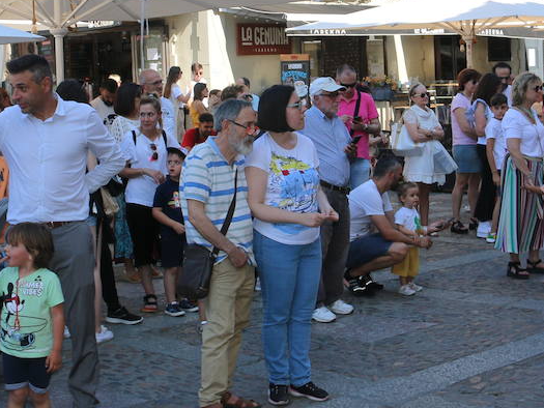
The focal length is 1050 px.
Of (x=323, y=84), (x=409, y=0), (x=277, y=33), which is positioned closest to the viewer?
(x=323, y=84)

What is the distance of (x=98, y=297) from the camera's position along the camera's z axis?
22.3ft

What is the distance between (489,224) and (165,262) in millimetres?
4816

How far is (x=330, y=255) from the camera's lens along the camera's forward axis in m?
7.55

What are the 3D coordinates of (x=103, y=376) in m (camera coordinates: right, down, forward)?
(-1.01, 1.02, 6.30)

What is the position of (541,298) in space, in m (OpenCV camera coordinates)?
(2.05, 0.72, 8.20)

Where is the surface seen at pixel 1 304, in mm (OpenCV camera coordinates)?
(-1340, 499, 5202)

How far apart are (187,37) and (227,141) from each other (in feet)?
48.6

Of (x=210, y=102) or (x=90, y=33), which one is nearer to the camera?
(x=210, y=102)

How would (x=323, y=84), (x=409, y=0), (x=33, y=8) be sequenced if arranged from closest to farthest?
(x=323, y=84)
(x=33, y=8)
(x=409, y=0)

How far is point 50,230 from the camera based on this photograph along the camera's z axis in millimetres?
5048

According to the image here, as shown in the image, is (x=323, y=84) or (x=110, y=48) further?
(x=110, y=48)

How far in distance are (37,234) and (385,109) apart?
16325 mm

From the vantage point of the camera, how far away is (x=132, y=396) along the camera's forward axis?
19.4ft

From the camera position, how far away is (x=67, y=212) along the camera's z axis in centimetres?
510

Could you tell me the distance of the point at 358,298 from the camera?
8444 millimetres

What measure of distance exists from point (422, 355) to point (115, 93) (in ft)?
11.5

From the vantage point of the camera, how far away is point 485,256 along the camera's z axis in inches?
403

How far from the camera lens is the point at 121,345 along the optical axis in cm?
707

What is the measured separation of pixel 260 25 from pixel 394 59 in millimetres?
4272

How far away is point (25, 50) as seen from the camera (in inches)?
942

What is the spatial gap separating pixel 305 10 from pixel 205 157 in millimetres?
15752

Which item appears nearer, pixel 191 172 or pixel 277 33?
pixel 191 172
